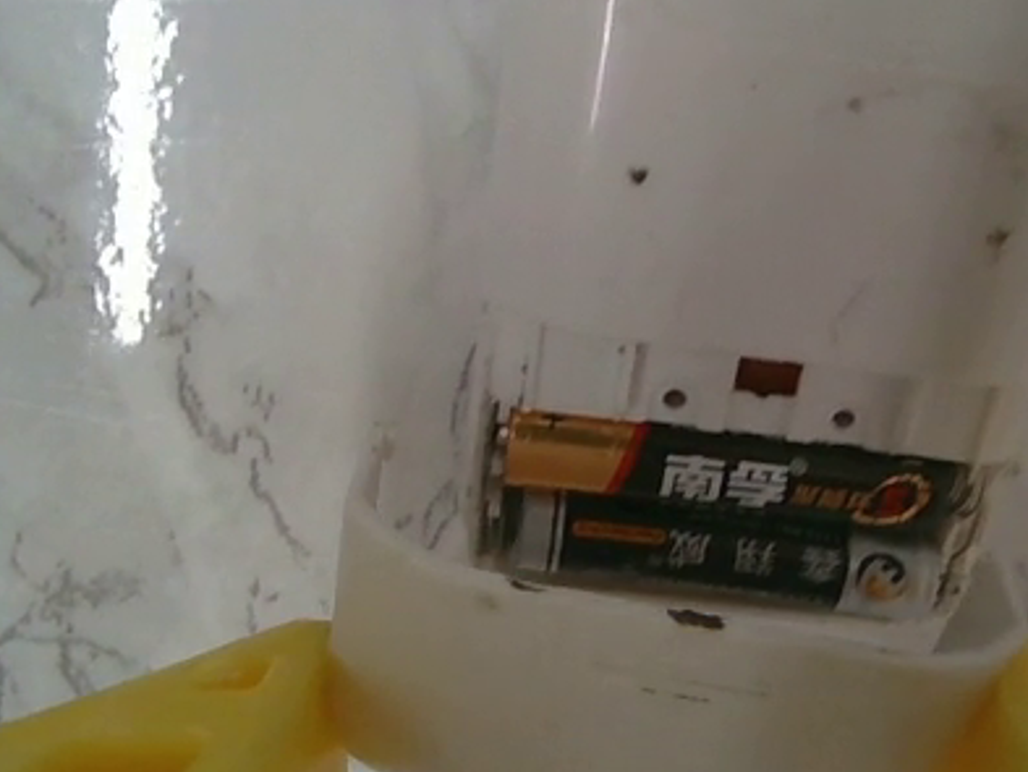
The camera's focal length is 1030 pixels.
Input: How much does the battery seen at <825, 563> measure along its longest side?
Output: around 4.2 centimeters
